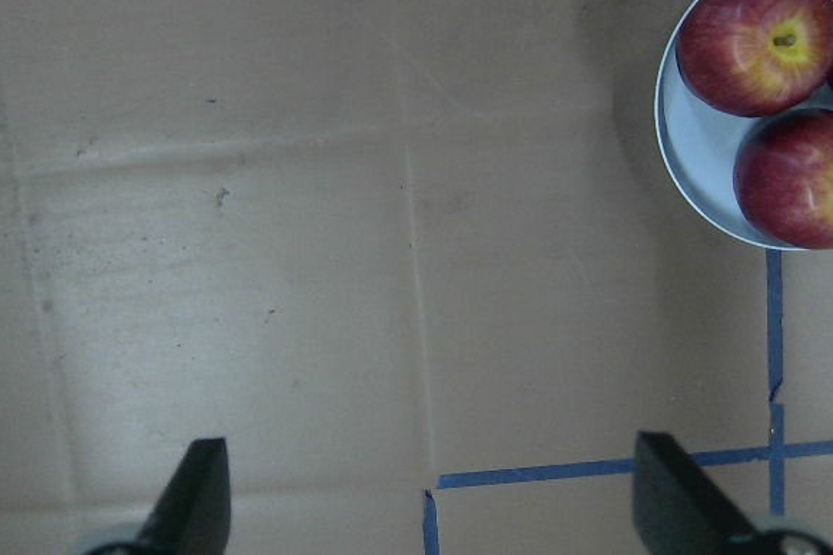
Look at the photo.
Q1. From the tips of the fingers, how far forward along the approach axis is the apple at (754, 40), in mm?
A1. 198 mm more.

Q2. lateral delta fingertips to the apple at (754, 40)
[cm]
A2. About 18.1 cm right.

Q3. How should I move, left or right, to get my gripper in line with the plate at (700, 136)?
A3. Right, no doubt.

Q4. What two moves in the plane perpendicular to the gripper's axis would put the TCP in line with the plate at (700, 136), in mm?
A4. Move the gripper 185 mm right and 79 mm up.

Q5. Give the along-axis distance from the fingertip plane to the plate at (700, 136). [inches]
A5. 10.3 in along the approach axis.

